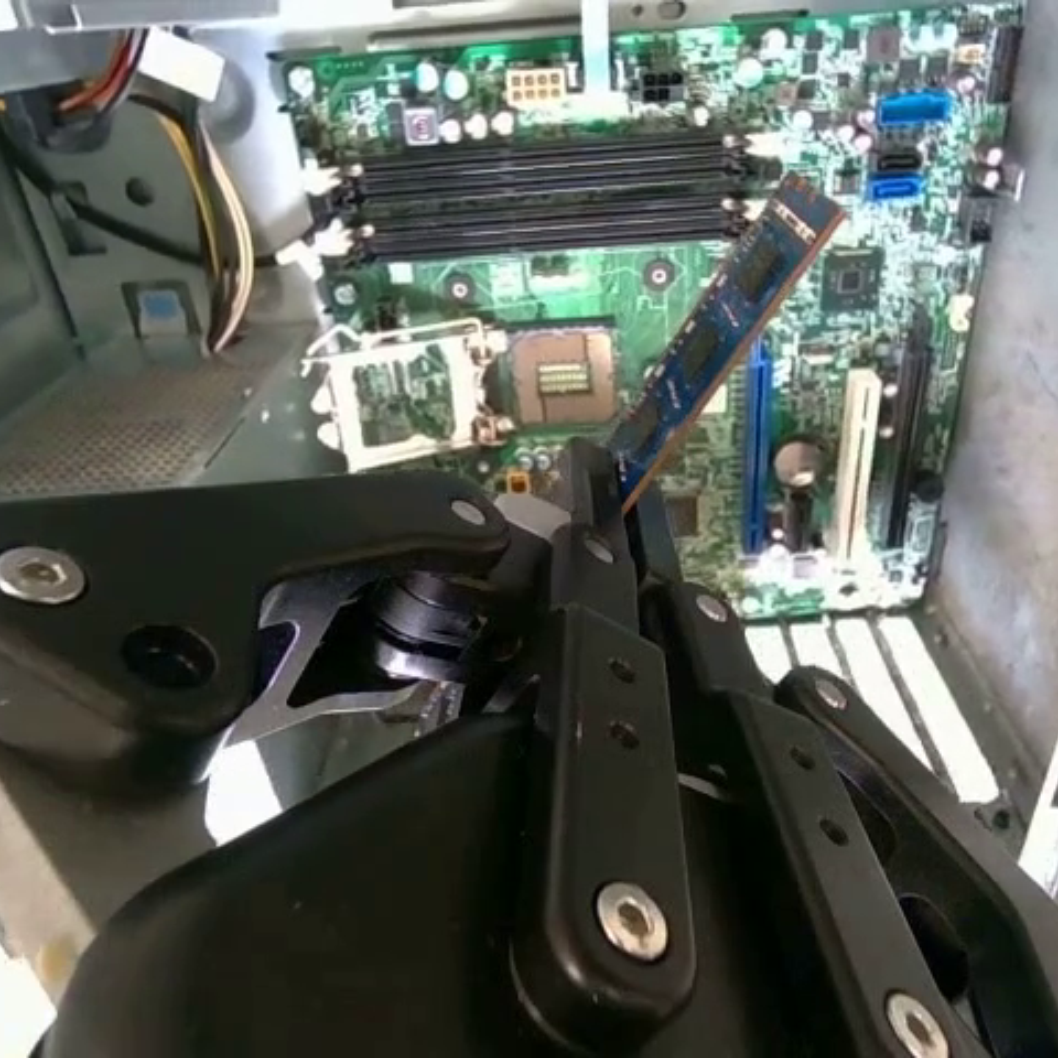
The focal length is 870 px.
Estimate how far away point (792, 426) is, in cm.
35.8
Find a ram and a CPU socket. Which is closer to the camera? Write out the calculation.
Ram: at (726, 327), depth: about 14.2 cm
CPU socket: at (549, 380), depth: about 34.6 cm
Depths: 14.2 < 34.6
Answer: ram
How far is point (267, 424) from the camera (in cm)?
28.5
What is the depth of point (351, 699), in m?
0.10
